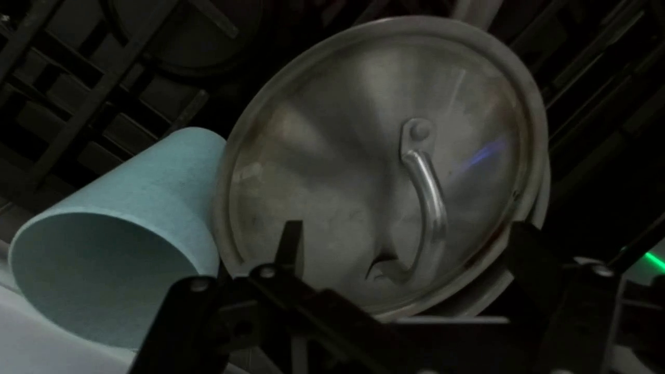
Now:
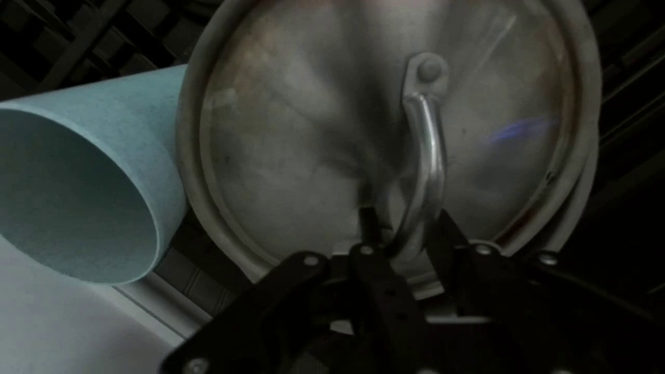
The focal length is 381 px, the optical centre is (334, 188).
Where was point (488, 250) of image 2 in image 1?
on the gripper
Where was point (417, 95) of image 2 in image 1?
[412, 152]
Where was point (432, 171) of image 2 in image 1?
[437, 216]
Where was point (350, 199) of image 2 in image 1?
[363, 239]
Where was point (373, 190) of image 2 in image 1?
[382, 230]
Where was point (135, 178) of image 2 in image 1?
[191, 254]
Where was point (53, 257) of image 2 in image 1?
[102, 331]
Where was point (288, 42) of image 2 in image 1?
[304, 122]
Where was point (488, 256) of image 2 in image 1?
on the gripper
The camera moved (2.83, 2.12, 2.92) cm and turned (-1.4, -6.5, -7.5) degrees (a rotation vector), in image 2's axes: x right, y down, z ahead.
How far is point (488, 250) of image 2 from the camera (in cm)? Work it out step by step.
In image 1: it moves with the camera, so can't triangulate
Depth by eye ≈ 13.4 cm
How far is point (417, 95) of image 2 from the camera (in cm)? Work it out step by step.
In image 1: (412, 152)
Lens distortion: small
Corrected for the turn = (412, 152) rotated by (1.4, 6.5, 7.5) degrees = (463, 155)
Shift in y = 155 − 95 = 60 px
Pixels from centre = 155 − 188 = -33 px
Depth = (focal length × move down − pixels from centre × move ahead) ÷ shift = (381 × 2.12 − (-33) × 2.92) ÷ 60 = (807.72 − (-96.36)) ÷ 60 = 904.08 ÷ 60 = 15.1 cm
